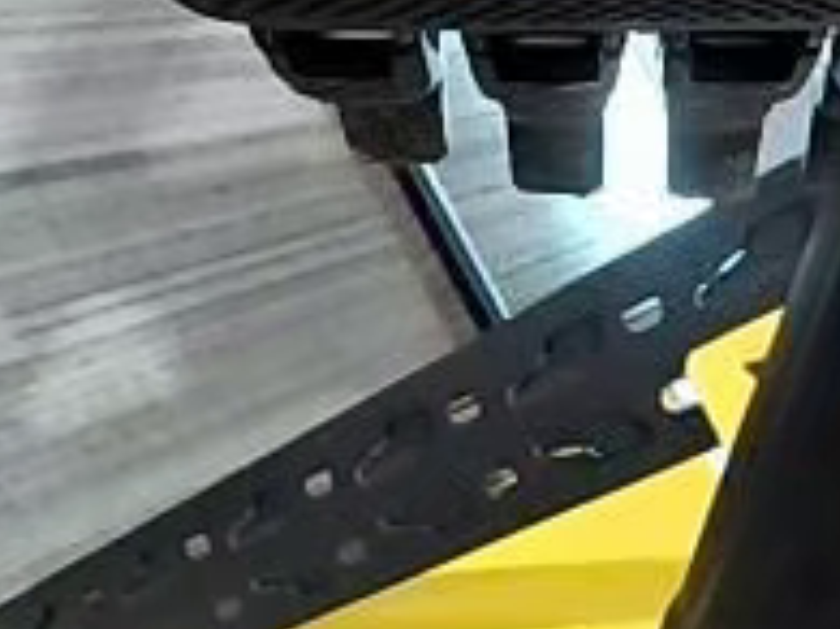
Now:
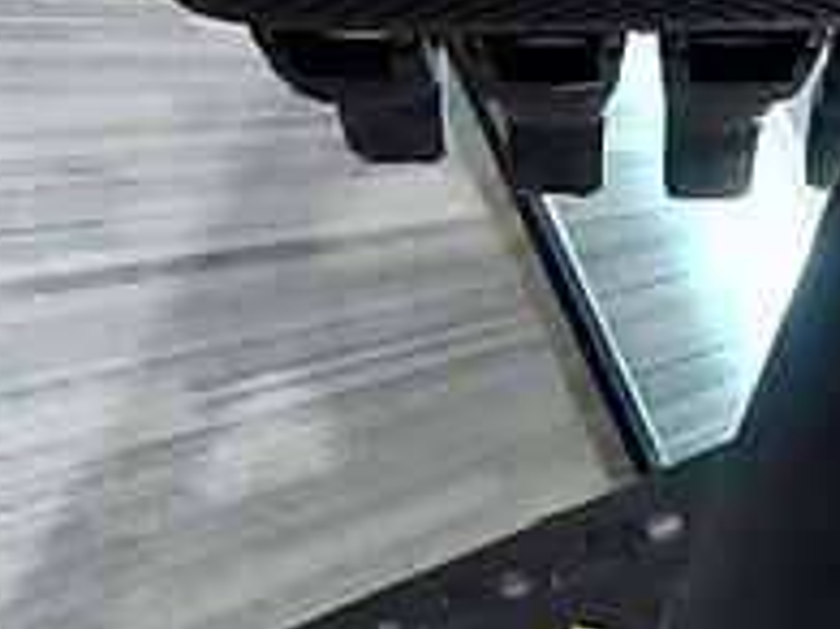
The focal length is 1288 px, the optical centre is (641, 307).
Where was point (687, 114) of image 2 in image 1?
on the gripper
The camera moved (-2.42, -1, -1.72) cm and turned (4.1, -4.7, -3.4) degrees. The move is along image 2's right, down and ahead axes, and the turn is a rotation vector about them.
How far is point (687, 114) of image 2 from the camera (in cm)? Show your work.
Same point in image 1: it moves with the camera, so can't triangulate
Depth by eye ≈ 16.2 cm
